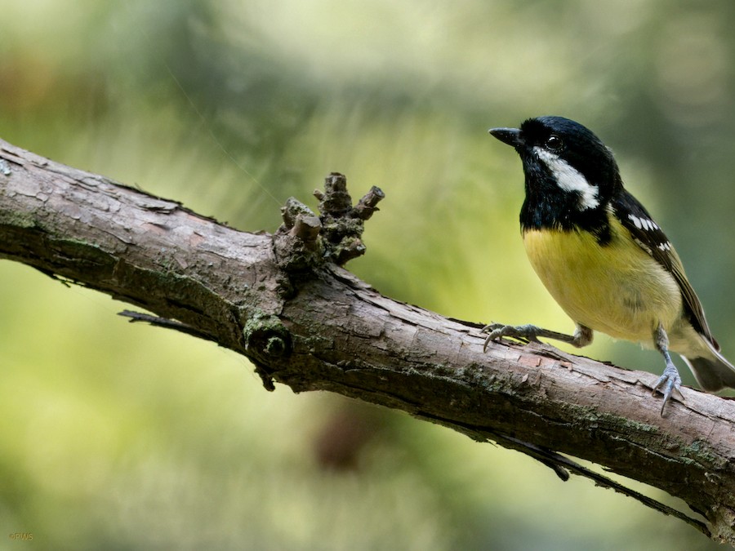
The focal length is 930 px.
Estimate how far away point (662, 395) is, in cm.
18.8
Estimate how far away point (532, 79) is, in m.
0.26
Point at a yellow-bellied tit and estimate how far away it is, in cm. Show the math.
Location: (607, 255)
Opposite edges: (515, 128), (710, 390)
Apparent span = sqrt((710 - 515)**2 + (390 - 128)**2) = 327 px
Actual span ~ 8.6 cm
Depth = focal length * actual span / apparent span = 930 * 8.6 / 327 = 24.5 cm
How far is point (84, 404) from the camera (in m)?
0.21
